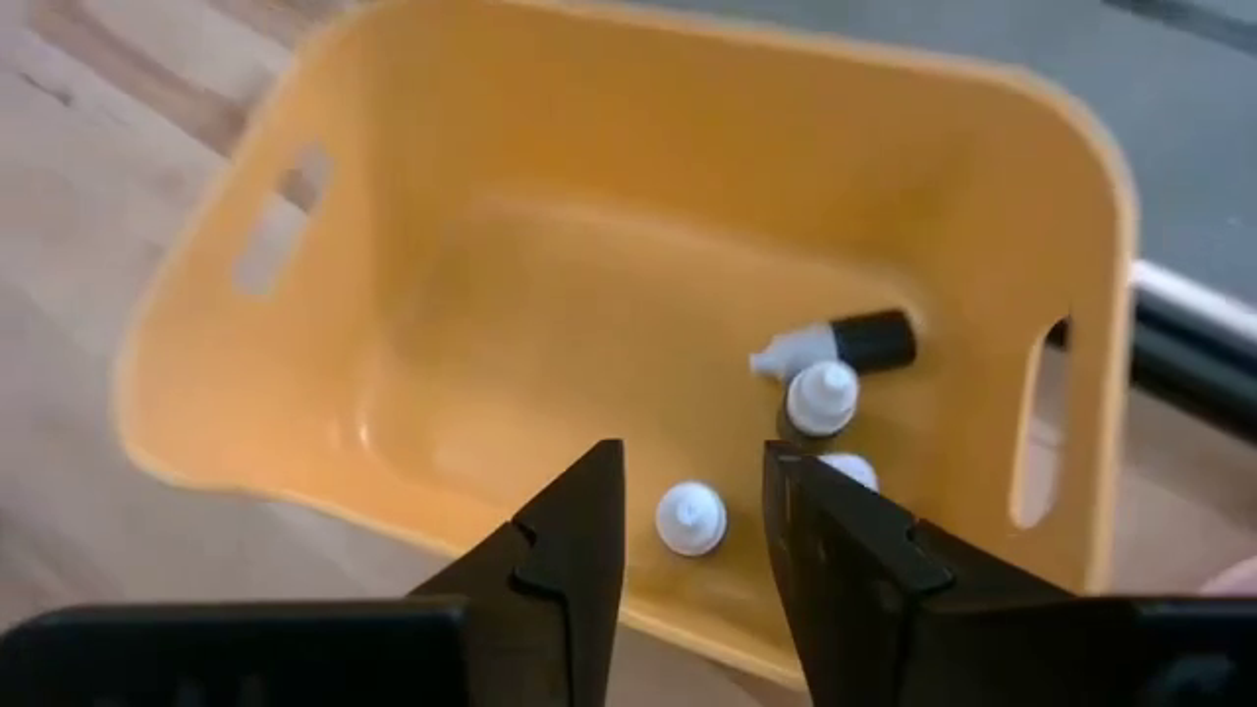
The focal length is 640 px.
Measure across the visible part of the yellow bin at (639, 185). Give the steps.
Actual size ~ 20.5 cm
Edges: (169, 256), (1117, 411)
Apparent size = sqrt((1117 - 169)**2 + (411 - 256)**2) = 961 px
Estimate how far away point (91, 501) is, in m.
0.216
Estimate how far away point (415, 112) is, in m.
0.201
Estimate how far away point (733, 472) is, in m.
0.194
